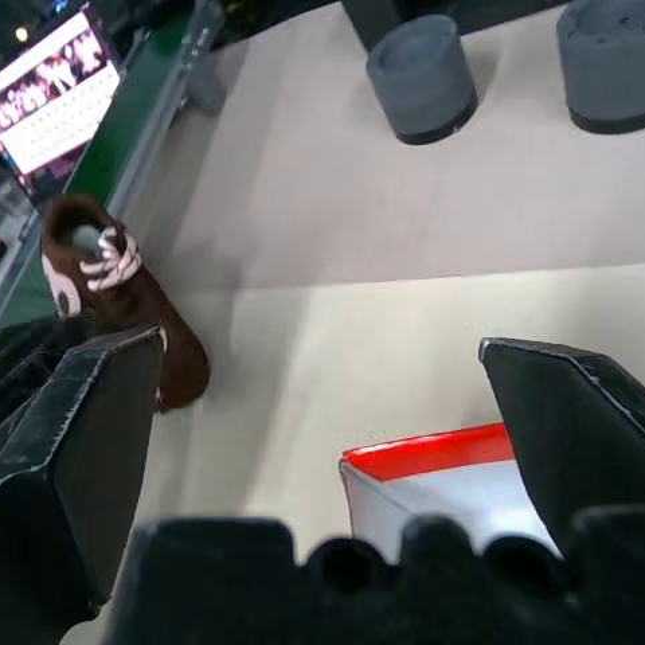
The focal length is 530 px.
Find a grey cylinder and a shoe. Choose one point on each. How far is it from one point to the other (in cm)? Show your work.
Grey cylinder: at (418, 73), depth ≈ 31.4 cm
Shoe: at (96, 274), depth ≈ 30.9 cm
Offset across the image ≈ 22.4 cm
Depth offset = 31.4 - 30.9 = 0.5 cm
Straight-line distance = sqrt(offset across the image^2 + depth offset^2) = sqrt(22.4^2 + 0.5^2) = 22.4 cm
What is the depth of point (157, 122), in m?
0.442
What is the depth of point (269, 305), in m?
0.334
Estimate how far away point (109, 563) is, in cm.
7.0
